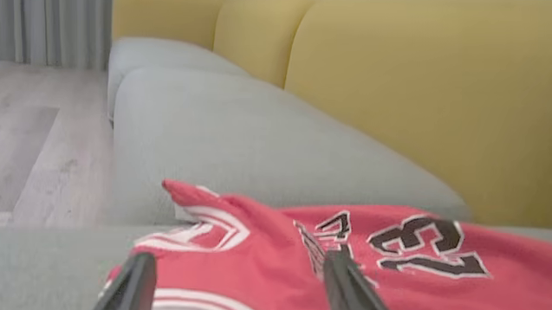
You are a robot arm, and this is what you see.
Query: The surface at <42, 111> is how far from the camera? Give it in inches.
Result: about 78.5 inches
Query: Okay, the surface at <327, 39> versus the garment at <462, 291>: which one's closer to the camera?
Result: the garment at <462, 291>
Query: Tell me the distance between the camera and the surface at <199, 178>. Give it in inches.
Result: about 22.7 inches
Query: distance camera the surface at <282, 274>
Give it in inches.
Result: about 11.0 inches
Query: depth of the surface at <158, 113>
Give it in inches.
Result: about 34.2 inches
